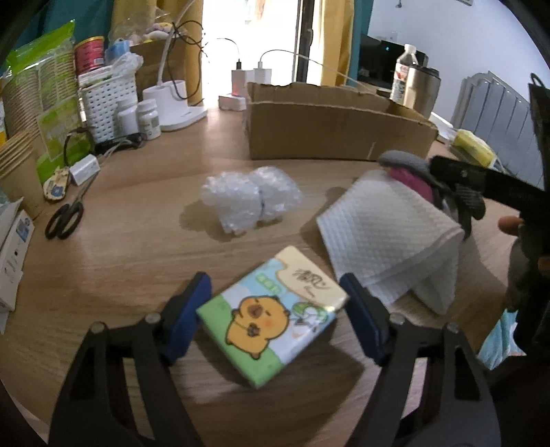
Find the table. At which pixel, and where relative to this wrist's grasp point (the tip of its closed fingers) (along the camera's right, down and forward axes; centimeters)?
[138, 240], offset (-10.6, -2.0, 1.0)

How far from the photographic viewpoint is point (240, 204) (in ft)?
0.44

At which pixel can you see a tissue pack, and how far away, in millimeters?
[272, 311], 88 millimeters

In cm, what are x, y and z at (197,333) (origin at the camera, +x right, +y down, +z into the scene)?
(-4.2, 6.2, 10.1)

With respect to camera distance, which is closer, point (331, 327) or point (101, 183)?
point (331, 327)

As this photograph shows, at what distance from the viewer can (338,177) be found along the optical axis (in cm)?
21.2

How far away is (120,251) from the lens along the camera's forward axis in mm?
131

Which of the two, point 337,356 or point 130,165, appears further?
point 130,165

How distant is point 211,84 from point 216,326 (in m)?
1.81

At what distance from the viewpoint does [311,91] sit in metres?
0.27

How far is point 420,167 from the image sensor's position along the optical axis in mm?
136

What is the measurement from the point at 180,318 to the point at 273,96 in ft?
0.99

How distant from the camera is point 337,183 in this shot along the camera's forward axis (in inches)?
8.07

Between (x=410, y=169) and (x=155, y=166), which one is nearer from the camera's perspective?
(x=410, y=169)

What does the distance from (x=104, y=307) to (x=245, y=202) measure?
12.4 cm

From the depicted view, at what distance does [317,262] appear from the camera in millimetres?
139

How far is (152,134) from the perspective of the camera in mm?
264

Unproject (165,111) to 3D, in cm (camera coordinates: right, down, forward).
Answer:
(-18.3, -18.8, 28.7)

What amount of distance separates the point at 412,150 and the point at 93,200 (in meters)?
0.40
